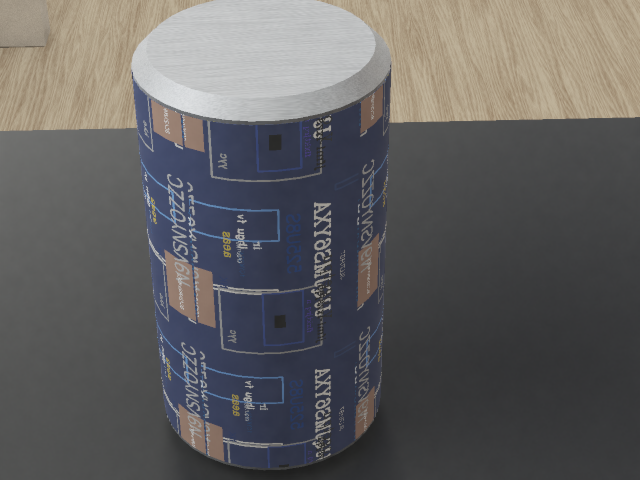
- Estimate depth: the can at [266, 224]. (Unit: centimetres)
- roughly 31.5 centimetres
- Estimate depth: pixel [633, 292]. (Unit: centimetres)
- roughly 43.8 centimetres
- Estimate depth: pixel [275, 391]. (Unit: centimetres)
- roughly 34.6 centimetres
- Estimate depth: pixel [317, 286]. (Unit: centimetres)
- roughly 32.9 centimetres
